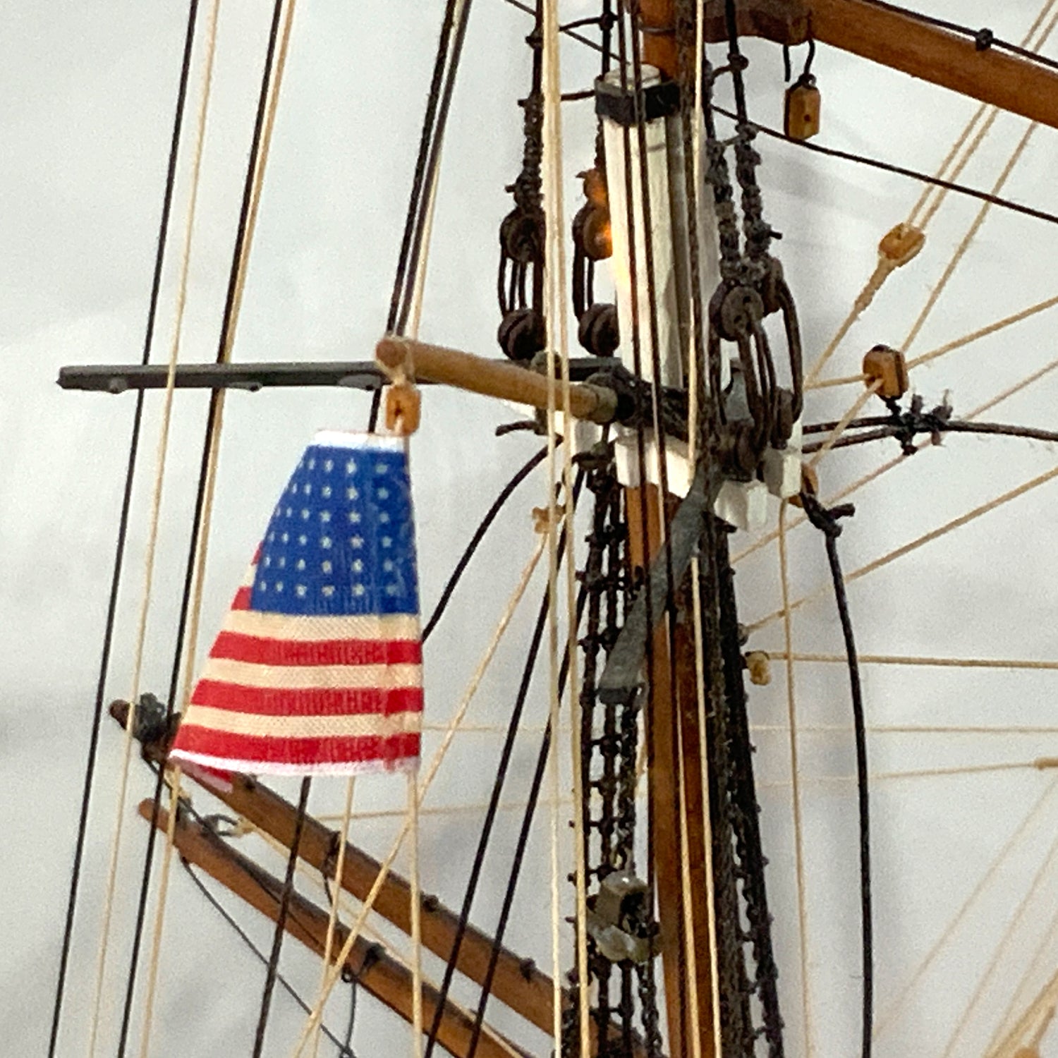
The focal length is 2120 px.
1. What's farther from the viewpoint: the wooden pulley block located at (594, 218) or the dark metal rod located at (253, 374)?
wooden pulley block
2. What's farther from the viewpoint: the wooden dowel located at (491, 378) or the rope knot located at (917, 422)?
rope knot
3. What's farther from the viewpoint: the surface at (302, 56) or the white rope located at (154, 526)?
surface at (302, 56)
